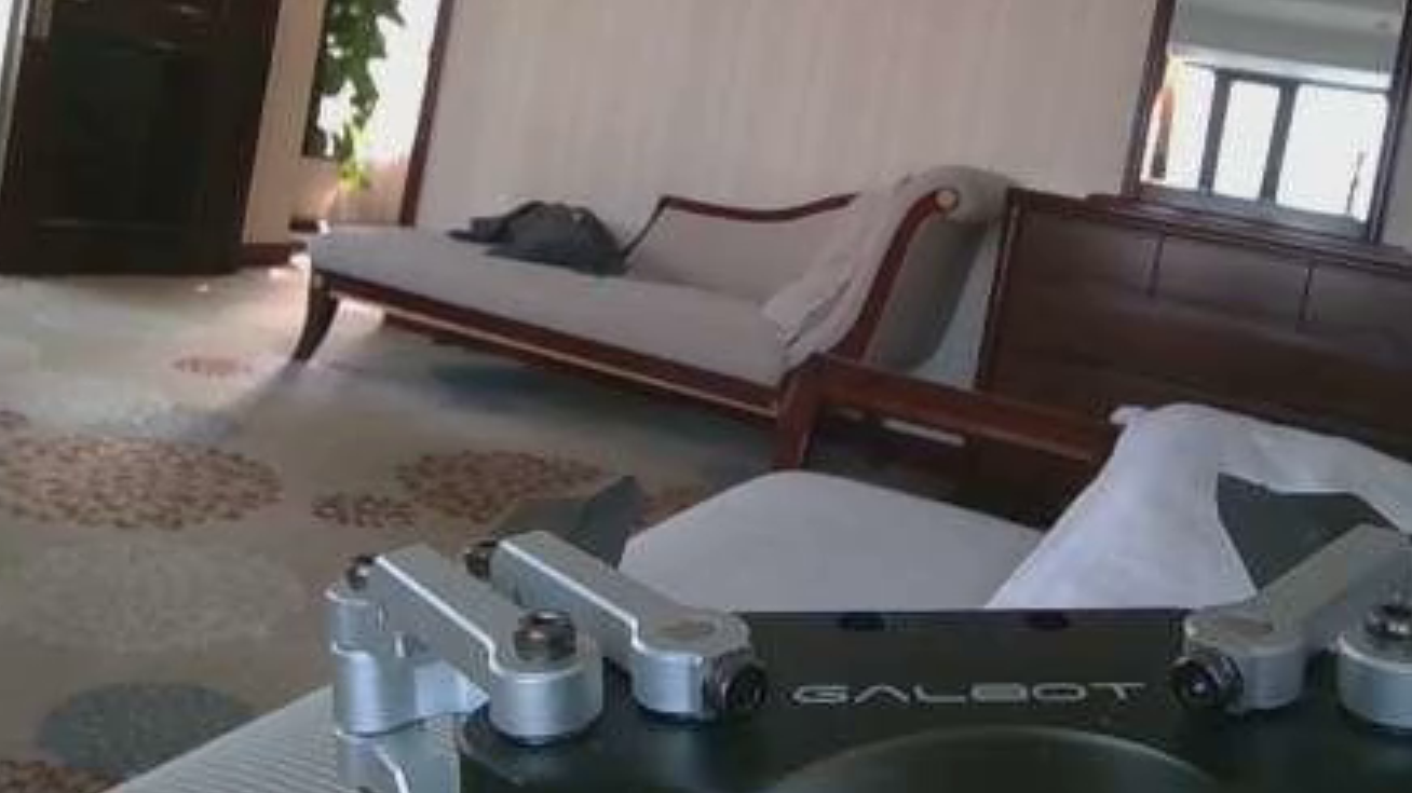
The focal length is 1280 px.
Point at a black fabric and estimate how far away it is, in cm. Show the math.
Position in the image: (542, 231)
Opposite edges: (473, 219), (620, 246)
Span in pixels = sqrt((620 - 473)^2 + (246 - 219)^2) = 149 px
Real span: about 48.0 cm
Distance from the camera = focal length * real span / span in pixels = 1280 * 48.0 / 149 = 412.3 cm
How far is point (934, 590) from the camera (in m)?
1.330
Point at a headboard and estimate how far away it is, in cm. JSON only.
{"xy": [1125, 302], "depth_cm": 315.0}
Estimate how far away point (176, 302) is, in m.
4.022
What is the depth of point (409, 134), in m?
4.920
